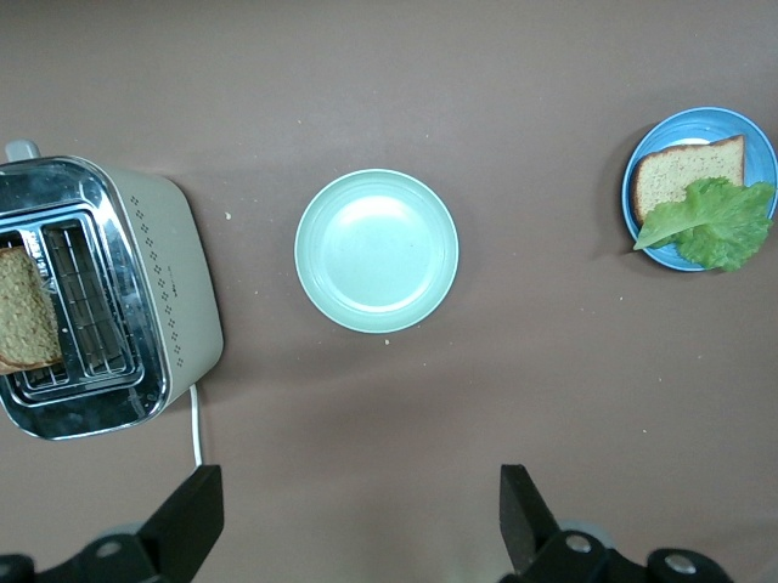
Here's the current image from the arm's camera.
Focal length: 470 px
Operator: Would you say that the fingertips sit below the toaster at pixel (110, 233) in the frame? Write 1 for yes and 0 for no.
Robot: 1
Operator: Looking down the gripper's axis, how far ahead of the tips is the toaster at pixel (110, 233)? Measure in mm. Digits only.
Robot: 247
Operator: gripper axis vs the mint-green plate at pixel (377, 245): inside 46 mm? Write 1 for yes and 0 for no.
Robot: 0
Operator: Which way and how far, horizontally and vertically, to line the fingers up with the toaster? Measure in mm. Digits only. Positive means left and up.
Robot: (+234, +95)
